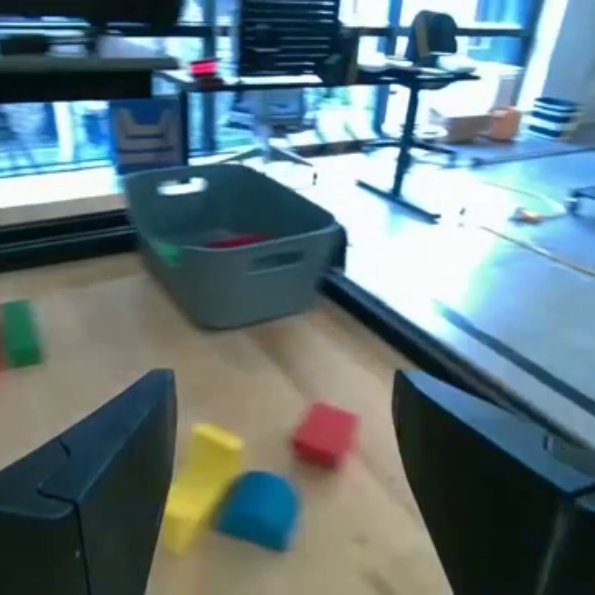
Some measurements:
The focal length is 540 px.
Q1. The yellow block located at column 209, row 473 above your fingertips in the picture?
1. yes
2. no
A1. 2

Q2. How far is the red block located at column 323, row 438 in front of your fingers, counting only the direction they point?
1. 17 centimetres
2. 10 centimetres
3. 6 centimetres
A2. 1

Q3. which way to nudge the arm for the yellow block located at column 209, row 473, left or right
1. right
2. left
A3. 2

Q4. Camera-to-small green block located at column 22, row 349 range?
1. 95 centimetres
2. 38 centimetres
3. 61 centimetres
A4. 2

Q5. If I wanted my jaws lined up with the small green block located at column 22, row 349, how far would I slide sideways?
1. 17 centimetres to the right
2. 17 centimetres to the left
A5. 2

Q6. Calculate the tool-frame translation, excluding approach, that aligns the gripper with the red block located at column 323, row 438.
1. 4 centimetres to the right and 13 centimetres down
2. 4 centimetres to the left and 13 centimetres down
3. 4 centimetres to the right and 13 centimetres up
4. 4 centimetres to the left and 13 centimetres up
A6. 1

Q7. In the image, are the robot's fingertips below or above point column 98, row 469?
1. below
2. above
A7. 2

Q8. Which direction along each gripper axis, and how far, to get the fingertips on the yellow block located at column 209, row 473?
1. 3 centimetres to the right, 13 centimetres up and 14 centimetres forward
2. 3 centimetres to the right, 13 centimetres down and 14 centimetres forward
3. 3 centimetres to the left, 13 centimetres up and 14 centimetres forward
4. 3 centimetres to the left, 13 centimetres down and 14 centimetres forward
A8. 4

